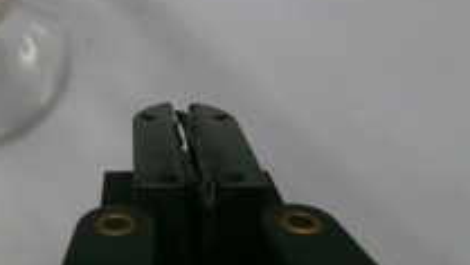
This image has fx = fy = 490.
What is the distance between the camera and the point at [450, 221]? About 19.6 centimeters
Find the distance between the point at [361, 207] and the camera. About 19.2 centimeters
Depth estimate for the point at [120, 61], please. About 20.1 centimeters
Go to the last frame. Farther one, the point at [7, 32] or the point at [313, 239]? The point at [7, 32]
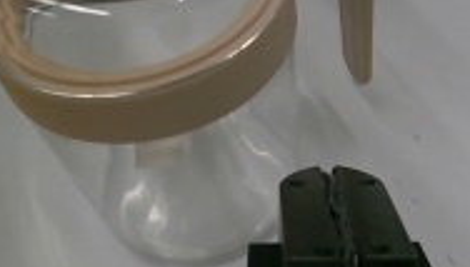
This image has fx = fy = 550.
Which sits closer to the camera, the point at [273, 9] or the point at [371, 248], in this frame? The point at [371, 248]
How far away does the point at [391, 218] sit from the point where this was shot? About 8.4 centimeters
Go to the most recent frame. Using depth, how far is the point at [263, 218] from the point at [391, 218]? About 11.5 centimeters
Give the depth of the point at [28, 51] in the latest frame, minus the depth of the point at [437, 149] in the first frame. -7.7 centimeters
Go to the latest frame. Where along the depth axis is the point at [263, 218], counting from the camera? About 19.7 centimeters
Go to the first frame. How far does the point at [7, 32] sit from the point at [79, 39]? About 3.3 centimeters
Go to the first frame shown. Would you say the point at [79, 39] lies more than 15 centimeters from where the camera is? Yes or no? Yes
